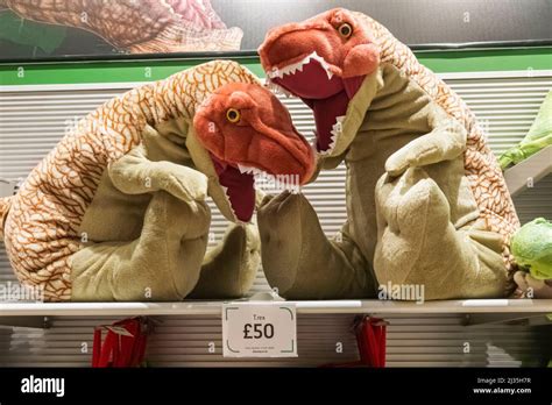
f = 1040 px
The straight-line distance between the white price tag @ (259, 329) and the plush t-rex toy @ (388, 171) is 1.2 feet.
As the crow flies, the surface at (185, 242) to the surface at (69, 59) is 1.8 feet.
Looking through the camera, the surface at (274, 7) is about 7.0 feet away.
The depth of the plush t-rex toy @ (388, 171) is 6.1 feet.
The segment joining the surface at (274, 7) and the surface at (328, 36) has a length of 0.9 feet.
